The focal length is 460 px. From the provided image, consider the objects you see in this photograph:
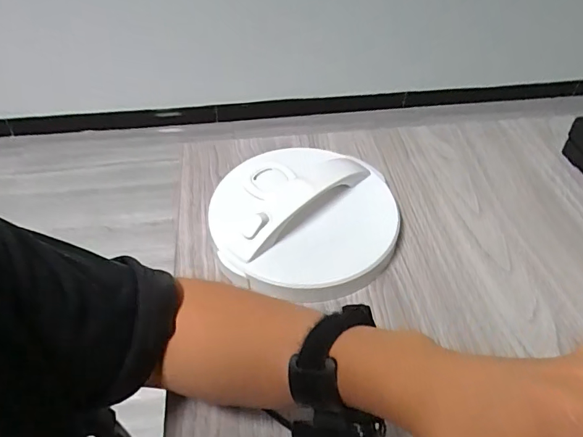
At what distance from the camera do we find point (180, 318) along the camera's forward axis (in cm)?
32.2

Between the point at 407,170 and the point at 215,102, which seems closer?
the point at 407,170

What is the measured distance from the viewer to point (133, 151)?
6.152ft

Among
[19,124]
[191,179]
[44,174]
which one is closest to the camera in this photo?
[191,179]

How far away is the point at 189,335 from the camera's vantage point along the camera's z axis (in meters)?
0.32

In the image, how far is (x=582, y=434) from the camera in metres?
0.17

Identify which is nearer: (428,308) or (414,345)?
(414,345)

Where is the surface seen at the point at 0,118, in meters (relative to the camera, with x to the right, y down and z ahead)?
(-1.119, -0.384, 1.805)

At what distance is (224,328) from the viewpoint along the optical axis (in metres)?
0.31

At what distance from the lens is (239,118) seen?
1.91m

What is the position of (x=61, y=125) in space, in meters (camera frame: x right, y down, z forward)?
(-0.987, -0.399, 2.009)

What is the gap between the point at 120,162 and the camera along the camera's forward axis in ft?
5.88

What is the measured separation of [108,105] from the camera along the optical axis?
185.2 centimetres

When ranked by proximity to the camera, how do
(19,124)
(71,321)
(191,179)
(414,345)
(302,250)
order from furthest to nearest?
(19,124), (191,179), (302,250), (71,321), (414,345)

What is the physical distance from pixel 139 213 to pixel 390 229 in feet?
4.00

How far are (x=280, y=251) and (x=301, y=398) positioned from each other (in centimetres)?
19.5

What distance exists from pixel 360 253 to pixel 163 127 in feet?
5.44

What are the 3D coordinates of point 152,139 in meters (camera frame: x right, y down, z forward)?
(-0.574, -0.325, 1.923)

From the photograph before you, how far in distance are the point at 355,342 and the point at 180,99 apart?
166.1cm

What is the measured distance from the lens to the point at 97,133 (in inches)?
79.20

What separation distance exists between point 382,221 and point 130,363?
28.7cm

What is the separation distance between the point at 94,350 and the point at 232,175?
0.27 metres

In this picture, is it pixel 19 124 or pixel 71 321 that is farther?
pixel 19 124
